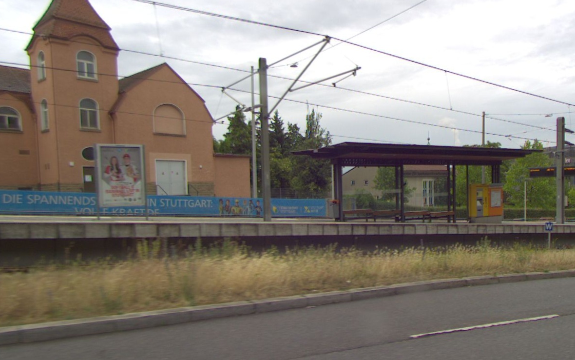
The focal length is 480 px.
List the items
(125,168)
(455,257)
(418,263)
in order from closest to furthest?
(418,263), (455,257), (125,168)

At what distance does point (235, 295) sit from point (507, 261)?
813 centimetres

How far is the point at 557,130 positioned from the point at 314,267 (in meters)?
23.4

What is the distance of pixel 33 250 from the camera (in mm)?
12860

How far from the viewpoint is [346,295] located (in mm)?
8365

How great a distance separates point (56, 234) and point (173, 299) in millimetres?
6408

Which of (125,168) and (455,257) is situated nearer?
(455,257)

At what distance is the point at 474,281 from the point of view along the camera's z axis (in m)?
10.3

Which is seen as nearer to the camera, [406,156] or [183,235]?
[183,235]

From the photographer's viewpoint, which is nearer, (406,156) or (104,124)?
(406,156)

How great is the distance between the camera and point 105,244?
13.7 metres

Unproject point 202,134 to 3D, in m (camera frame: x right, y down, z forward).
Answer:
(-7.78, -3.97, 46.41)

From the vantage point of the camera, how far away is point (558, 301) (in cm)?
779

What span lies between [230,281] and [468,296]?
13.9 ft

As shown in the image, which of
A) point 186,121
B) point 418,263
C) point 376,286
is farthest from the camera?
point 186,121

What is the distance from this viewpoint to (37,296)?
669 cm

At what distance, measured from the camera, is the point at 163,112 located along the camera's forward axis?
44041 mm

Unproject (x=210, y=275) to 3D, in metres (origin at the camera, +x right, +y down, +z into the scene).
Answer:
(-1.25, 1.53, 8.03)

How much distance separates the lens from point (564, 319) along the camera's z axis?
6.52 meters

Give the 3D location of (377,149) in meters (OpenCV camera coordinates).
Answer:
(3.55, -1.16, 18.68)

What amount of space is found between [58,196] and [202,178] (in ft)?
51.2

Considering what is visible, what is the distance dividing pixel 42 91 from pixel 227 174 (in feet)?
55.0

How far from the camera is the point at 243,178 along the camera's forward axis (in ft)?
164
